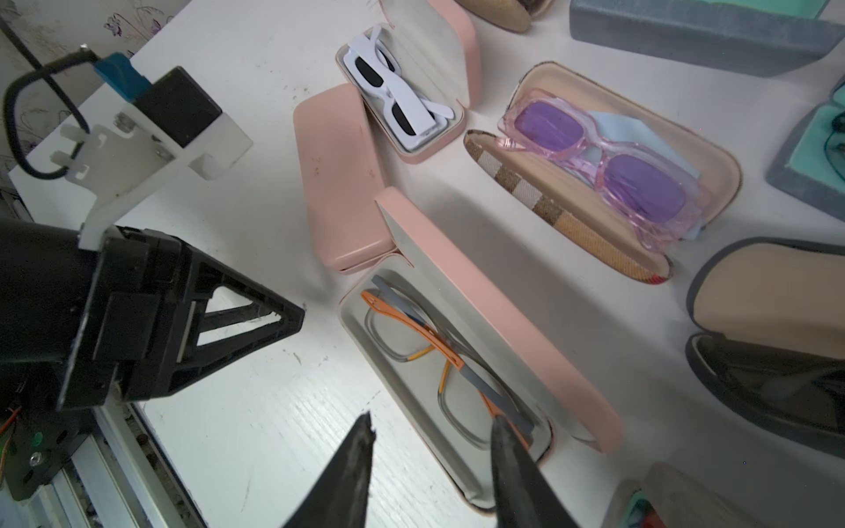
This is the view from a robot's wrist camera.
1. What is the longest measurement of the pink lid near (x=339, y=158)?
Approx. 16.6cm.
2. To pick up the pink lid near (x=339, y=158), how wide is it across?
Approx. 6.9cm.
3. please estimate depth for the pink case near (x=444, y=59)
Approx. 24.9cm.
